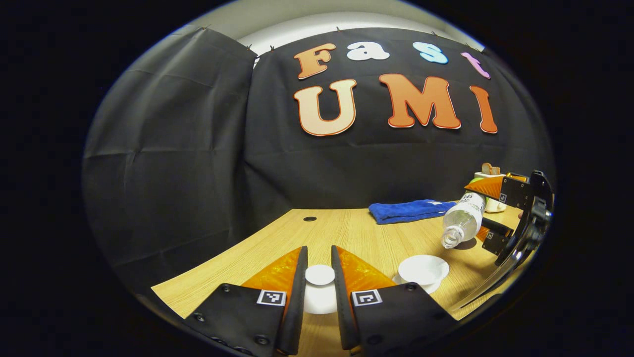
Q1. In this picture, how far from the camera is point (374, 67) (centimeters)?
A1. I'd say 59.3 cm.

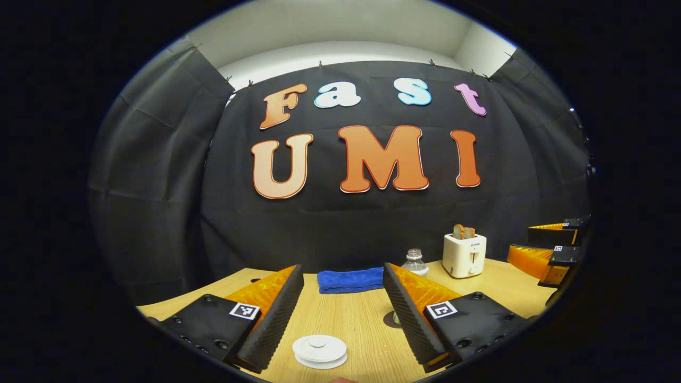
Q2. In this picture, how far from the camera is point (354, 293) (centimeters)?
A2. I'd say 50.3 cm.

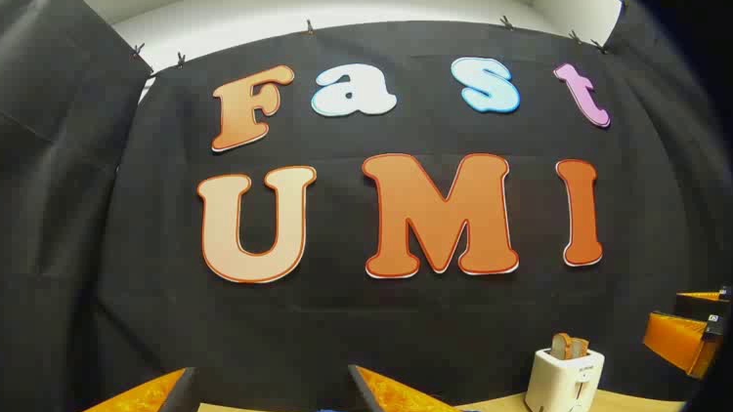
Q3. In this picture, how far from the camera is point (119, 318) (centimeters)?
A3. I'd say 62.5 cm.

